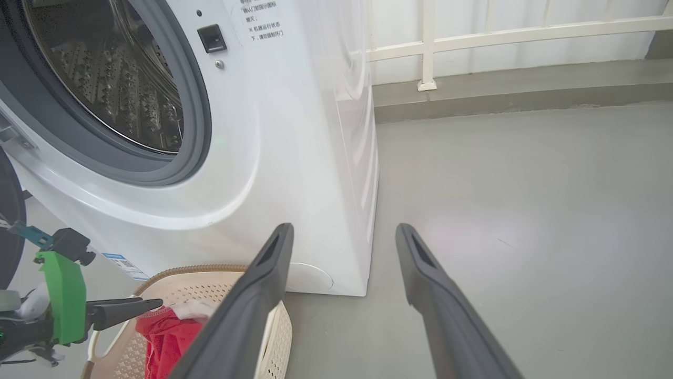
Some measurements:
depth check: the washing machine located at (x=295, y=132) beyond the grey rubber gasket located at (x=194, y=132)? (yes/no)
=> no
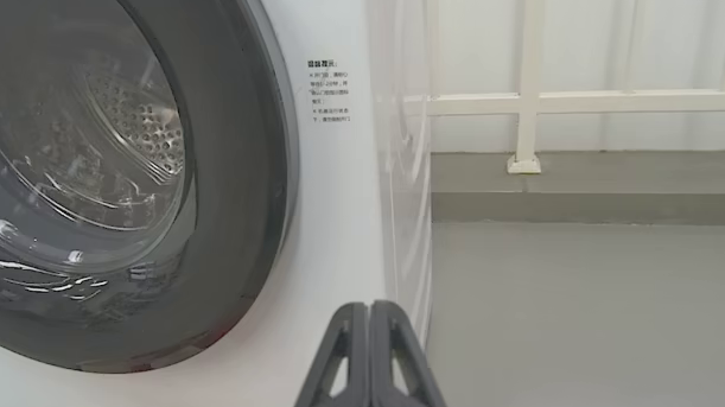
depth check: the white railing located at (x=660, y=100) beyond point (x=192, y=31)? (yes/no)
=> yes
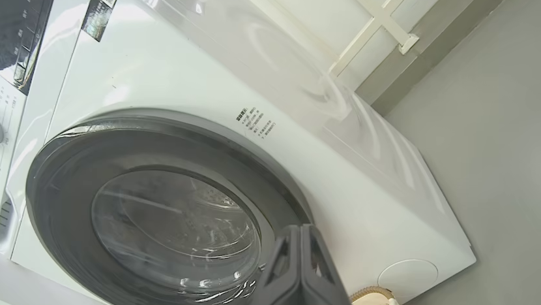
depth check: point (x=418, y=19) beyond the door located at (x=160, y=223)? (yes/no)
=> yes
